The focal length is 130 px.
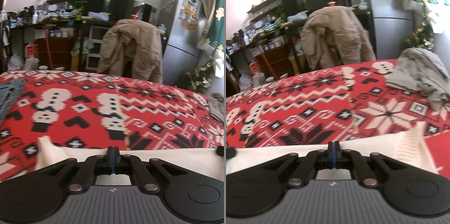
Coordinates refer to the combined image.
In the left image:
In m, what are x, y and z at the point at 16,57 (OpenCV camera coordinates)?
(-1.449, -0.861, 1.401)

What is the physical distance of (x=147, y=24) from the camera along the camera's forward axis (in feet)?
2.627

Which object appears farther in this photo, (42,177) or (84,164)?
(84,164)

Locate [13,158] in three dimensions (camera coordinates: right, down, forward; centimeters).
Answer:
(-14.1, 6.3, 13.3)

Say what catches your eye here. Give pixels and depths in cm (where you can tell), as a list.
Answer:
- cream knitted garment (174,160)
- red patterned blanket (86,110): 24.7 cm
- beige jacket (131,50): 96.9 cm
- grey refrigerator (181,46): 126.7 cm

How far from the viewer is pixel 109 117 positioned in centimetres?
24.4

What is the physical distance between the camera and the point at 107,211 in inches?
1.61

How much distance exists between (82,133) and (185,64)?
5.595 feet

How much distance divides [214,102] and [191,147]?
324 millimetres

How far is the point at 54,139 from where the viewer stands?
17.8cm

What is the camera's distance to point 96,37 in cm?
154.5

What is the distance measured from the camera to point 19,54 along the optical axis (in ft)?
5.133

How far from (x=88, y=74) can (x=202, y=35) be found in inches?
58.13

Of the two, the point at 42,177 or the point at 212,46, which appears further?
the point at 212,46

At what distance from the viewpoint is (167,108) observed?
0.312m

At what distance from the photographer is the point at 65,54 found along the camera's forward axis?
144.5 centimetres

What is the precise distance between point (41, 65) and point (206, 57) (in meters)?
2.152

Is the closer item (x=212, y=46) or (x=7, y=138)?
(x=7, y=138)
